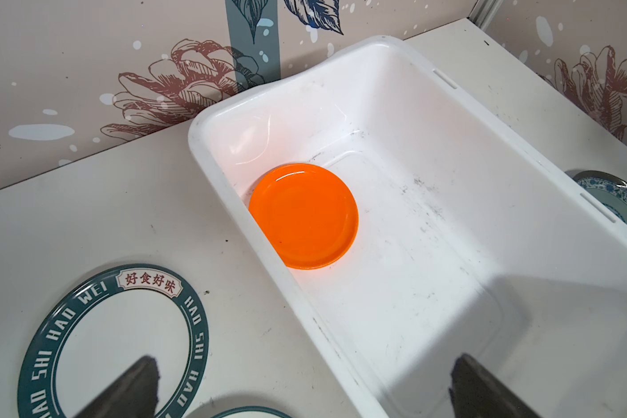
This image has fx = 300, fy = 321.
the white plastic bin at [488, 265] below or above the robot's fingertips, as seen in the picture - above
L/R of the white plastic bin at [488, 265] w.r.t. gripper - right
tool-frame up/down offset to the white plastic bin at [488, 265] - down: 179 millimeters
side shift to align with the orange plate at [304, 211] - right: 5 millimeters
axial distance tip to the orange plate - 309 millimeters
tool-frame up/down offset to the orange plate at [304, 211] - down: 119 millimeters
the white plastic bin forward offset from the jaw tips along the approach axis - 269 millimeters
